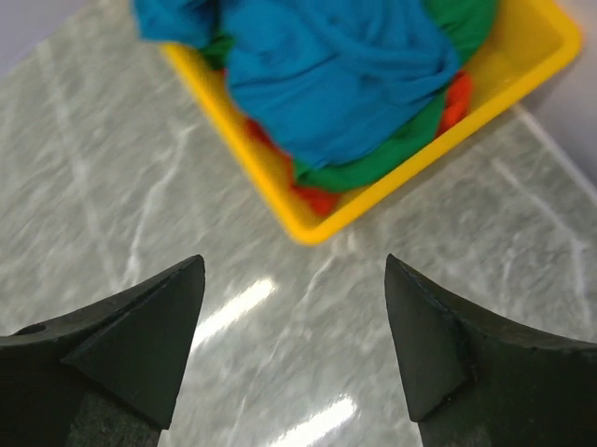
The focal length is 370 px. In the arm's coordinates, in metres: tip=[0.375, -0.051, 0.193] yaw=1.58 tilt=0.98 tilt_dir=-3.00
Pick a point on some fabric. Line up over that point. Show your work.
Fabric: at (326, 72)
Spot straight below the gripper: (342, 261)
Gap right in the image ≈ -0.004 m
Gap up in the image ≈ 0.143 m
Image right, in the arm's axes = (cos(yaw), sin(yaw)) = (cos(1.58), sin(1.58)) = (-0.009, 1.000)
Image up, in the arm's axes = (-sin(yaw), cos(yaw)) = (-1.000, -0.009)
Move = gap right * image right + gap up * image up = -0.004 * (-0.009, 1.000) + 0.143 * (-1.000, -0.009) = (-0.143, -0.005) m
Goal = tip + move = (0.375, -0.051) + (-0.143, -0.005) = (0.232, -0.056) m
Length of the move = sqrt((-0.143)^2 + (-0.005)^2) = 0.143 m
Lined up to begin with (within 0.02 m)? 0.143 >= 0.02, so no
